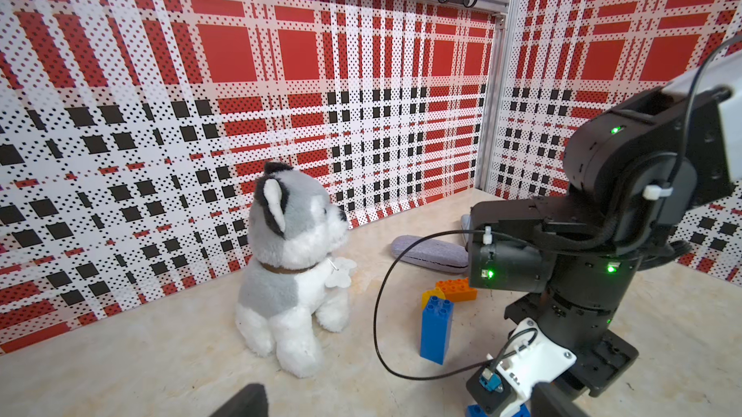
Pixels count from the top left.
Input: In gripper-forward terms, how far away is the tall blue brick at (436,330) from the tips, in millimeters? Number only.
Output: 195
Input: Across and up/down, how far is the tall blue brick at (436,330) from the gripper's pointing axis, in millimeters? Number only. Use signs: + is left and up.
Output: [-51, -158]
